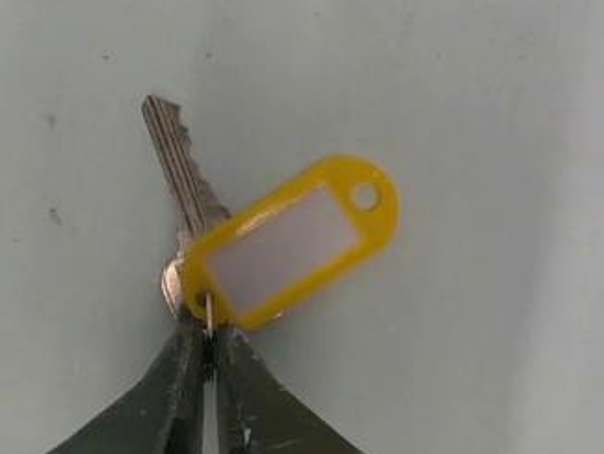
the small yellow-headed metal key physical width: 2.2 centimetres
the small yellow-headed metal key actual length: 5.0 centimetres
the small yellow-headed metal key z-depth: 15.2 centimetres
